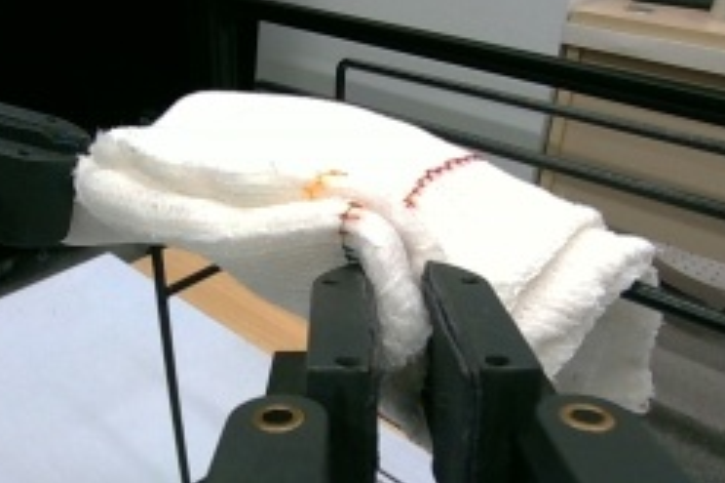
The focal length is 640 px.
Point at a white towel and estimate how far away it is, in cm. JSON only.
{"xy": [285, 182], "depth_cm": 12.2}
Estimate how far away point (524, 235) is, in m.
0.102
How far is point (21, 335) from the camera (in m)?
0.523
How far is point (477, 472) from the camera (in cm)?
7.7
